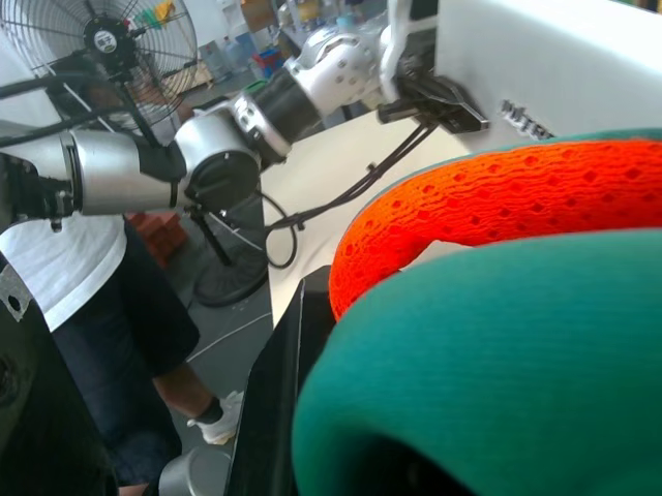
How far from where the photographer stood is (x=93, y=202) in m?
0.292

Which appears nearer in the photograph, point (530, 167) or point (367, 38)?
point (530, 167)

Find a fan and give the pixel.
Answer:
(104,42)

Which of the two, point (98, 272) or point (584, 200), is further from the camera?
point (98, 272)

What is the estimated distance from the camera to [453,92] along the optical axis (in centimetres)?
25.2

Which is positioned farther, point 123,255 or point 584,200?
point 123,255

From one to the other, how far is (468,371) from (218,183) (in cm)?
30.4

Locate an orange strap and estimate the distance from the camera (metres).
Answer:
(497,197), 0.056 metres

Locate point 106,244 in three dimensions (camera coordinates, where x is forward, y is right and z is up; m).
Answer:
(0.648, -0.350, 0.006)

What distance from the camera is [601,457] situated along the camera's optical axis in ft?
0.137

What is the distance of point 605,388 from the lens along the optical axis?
0.040m

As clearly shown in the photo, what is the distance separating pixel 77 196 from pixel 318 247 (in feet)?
0.846

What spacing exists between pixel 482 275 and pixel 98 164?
0.304m

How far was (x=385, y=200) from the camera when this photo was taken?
6.1 cm

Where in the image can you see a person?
(94, 300)

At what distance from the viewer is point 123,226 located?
712 millimetres

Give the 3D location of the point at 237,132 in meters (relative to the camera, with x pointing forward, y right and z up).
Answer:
(0.322, -0.069, 0.091)

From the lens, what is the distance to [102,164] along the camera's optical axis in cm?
28.7

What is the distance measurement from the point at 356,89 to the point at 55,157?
21.9cm

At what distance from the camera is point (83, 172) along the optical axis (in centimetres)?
28.1
